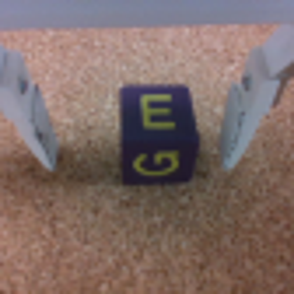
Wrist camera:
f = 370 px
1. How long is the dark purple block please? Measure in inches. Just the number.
1.7
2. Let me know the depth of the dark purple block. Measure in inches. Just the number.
6.1
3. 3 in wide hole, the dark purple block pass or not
yes
